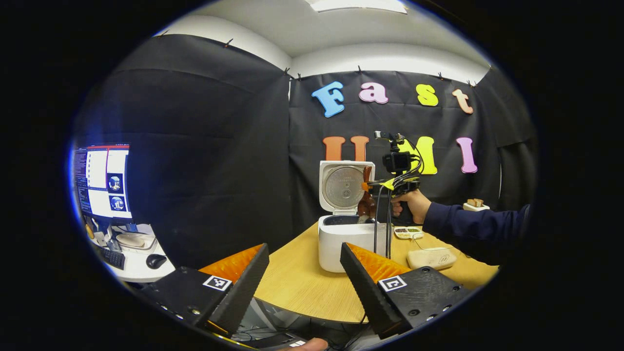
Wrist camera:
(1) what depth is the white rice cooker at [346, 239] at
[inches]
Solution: 14.1 in.
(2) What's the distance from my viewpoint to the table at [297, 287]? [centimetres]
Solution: 31.7 cm.
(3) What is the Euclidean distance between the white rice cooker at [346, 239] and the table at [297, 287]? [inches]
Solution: 8.2 in.
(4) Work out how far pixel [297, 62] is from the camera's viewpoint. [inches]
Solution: 48.4 in.
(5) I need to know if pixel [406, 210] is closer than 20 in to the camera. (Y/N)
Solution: Y.
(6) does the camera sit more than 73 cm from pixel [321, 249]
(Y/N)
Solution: N.
